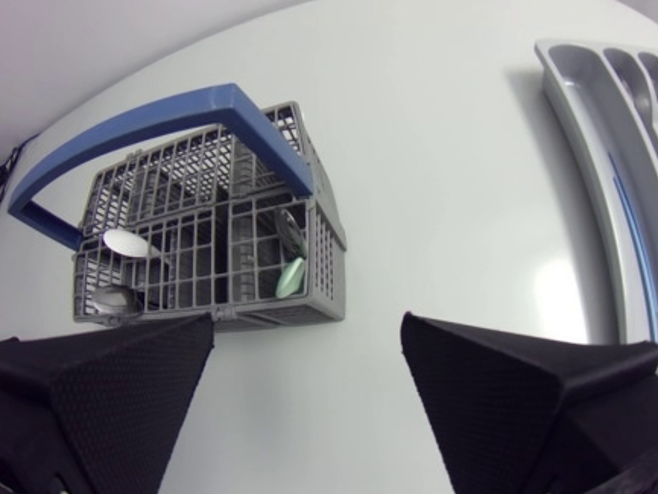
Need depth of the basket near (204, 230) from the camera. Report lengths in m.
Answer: 0.227 m.
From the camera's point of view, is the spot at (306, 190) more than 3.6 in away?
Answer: Yep.
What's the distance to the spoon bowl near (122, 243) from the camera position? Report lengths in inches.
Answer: 8.2 in.
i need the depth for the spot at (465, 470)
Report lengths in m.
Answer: 0.068 m.
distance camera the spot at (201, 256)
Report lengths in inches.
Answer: 8.7 in.
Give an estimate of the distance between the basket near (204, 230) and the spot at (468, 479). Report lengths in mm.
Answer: 212 mm.
